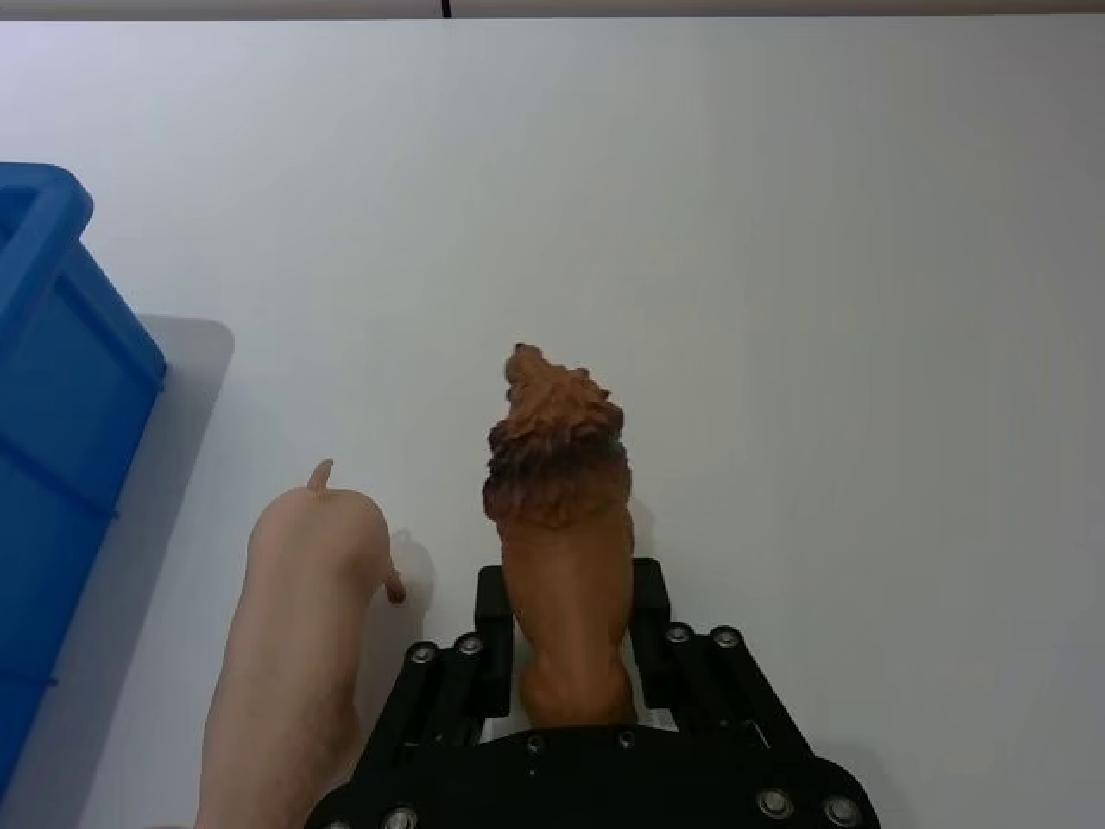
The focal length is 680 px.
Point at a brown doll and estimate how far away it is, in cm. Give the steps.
Position in the image: (561, 501)
Edge pixels: (499, 537), (631, 533)
Apparent size = sqrt((631 - 499)**2 + (537 - 533)**2) = 132 px
Actual size ~ 2.9 cm
Distance = focal length * actual size / apparent size = 680 * 2.9 / 132 = 14.9 cm
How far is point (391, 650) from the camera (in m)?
0.181
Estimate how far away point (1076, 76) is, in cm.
31.3
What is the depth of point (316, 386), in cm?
22.9
